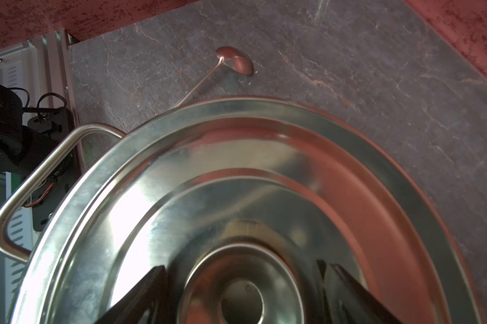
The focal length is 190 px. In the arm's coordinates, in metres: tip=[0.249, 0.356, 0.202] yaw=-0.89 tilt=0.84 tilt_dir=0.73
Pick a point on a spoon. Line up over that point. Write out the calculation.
Spoon: at (230, 56)
Going straight down, the gripper lands at: (250, 259)
Gap right in the picture ≈ -0.033 m
Gap up in the picture ≈ 0.309 m
Picture right, in the arm's axes = (cos(yaw), sin(yaw)) = (cos(-0.89), sin(-0.89)) = (0.629, -0.777)
Picture up, in the arm's axes = (-sin(yaw), cos(yaw)) = (0.777, 0.629)
Move = gap right × picture right + gap up × picture up = -0.033 × (0.629, -0.777) + 0.309 × (0.777, 0.629) = (0.219, 0.220) m
Target = tip + move = (0.249, 0.356) + (0.219, 0.220) = (0.468, 0.576) m
Distance to move = √(0.219² + 0.220²) = 0.310 m
Lined up before moving (within 0.02 m)? 0.310 ≥ 0.02, so no
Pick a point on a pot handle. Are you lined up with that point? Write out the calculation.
Pot handle: at (38, 175)
Going straight down, the gripper lands at: (250, 259)
Gap right in the picture ≈ -0.133 m
Gap up in the picture ≈ 0.051 m
Picture right, in the arm's axes = (cos(yaw), sin(yaw)) = (cos(-0.89), sin(-0.89)) = (0.629, -0.777)
Picture up, in the arm's axes = (-sin(yaw), cos(yaw)) = (0.777, 0.629)
Move = gap right × picture right + gap up × picture up = -0.133 × (0.629, -0.777) + 0.051 × (0.777, 0.629) = (-0.044, 0.135) m
Target = tip + move = (0.249, 0.356) + (-0.044, 0.135) = (0.205, 0.491) m
Distance to move = √((-0.044)² + 0.135²) = 0.142 m
Lined up (within 0.02 m)? 0.142 ≥ 0.02, so no
